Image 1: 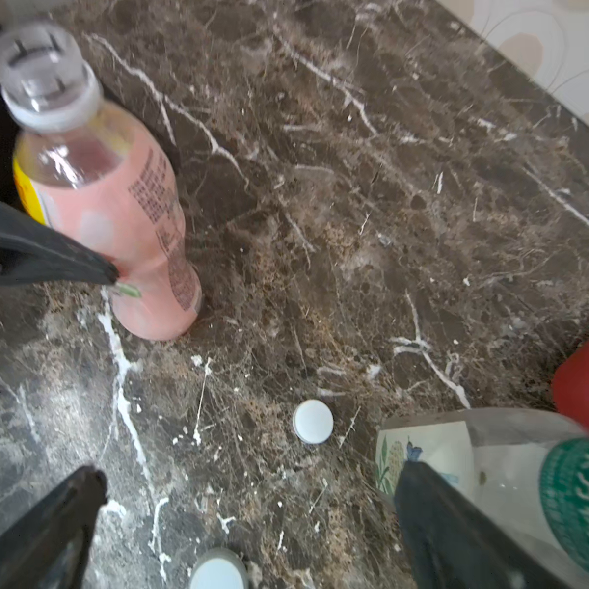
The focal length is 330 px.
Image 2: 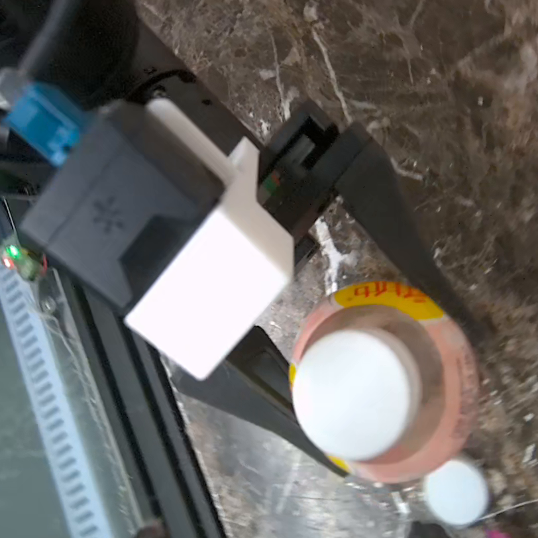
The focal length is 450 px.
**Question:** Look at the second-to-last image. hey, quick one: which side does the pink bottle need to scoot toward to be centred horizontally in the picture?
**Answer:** right

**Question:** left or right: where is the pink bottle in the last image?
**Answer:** right

